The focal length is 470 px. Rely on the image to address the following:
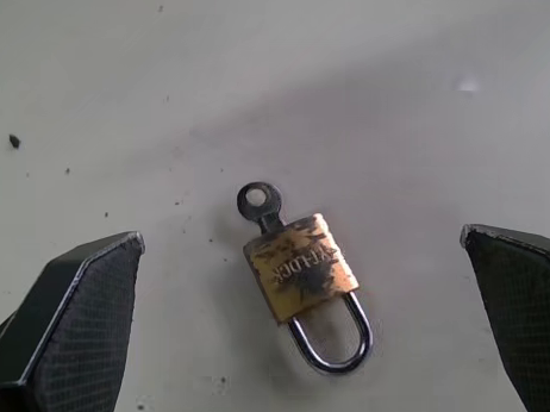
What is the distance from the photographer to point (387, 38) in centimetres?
14.2

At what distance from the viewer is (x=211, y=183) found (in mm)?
124

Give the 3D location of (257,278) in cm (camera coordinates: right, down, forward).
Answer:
(-0.4, 1.7, 11.2)

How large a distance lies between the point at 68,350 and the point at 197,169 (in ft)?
0.23

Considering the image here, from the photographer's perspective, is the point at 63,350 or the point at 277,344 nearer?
the point at 63,350

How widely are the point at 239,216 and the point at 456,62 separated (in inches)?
3.08

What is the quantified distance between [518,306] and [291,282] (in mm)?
48

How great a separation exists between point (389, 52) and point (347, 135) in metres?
0.03

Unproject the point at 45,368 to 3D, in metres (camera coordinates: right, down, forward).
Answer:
(-0.030, 0.021, 0.059)

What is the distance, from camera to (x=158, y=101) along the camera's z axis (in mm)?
135

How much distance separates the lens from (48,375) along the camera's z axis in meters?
0.06

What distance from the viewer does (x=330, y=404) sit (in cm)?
10.0

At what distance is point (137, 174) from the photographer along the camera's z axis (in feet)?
0.41

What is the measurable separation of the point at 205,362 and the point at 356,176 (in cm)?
6.0

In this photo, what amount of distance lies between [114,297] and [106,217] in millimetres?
42

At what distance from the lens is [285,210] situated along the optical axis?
0.12 meters

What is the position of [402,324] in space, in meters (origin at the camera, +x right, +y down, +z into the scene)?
(0.028, 0.026, 0.104)

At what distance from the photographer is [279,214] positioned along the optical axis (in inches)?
4.76

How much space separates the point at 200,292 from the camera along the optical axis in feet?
0.36

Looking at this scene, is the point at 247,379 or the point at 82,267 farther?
the point at 247,379
